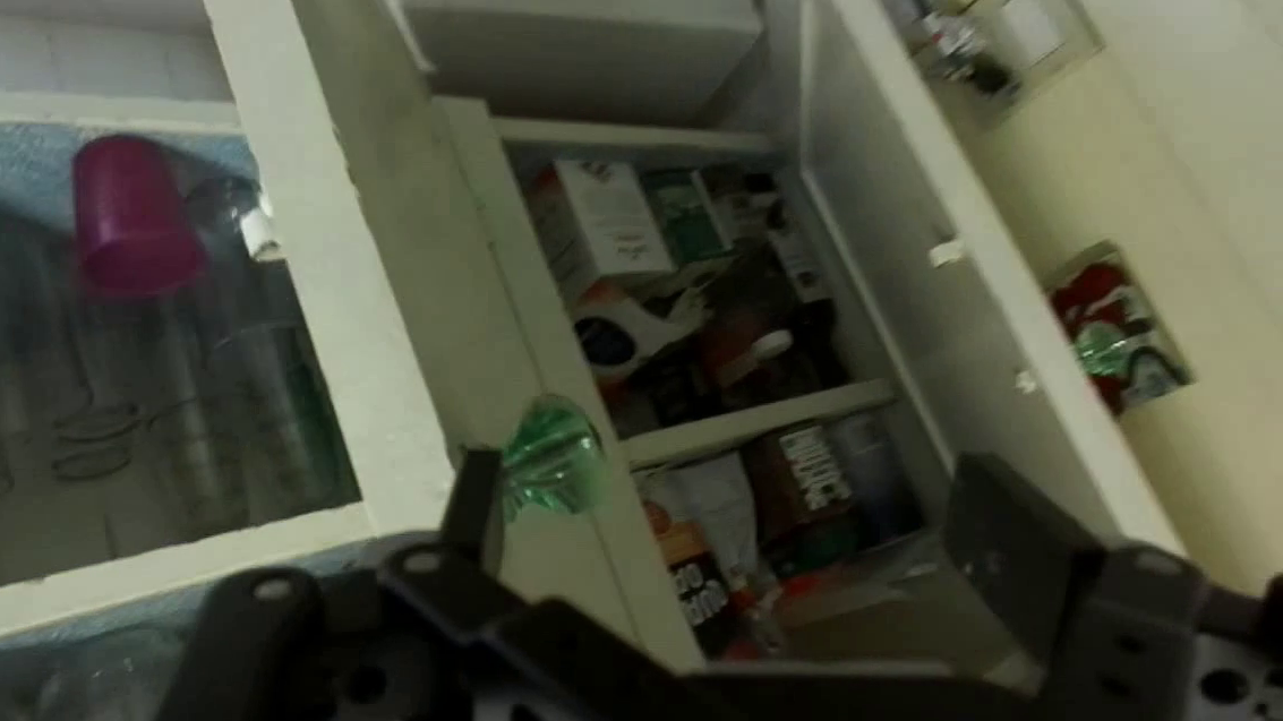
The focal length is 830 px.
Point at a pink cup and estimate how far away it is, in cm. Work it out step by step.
Location: (134, 220)
Endpoints: (109, 134), (152, 295)
Span in the image = sqrt((152 - 109)**2 + (295 - 134)**2) = 167 px
Real span ~ 10.6 cm
Distance from the camera = focal length * real span / span in the image = 830 * 10.6 / 167 = 52.7 cm
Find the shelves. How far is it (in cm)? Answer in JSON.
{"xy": [757, 421], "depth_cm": 76.4}
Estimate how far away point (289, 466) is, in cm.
76.5
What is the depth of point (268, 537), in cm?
47.4
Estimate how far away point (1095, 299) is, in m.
0.71
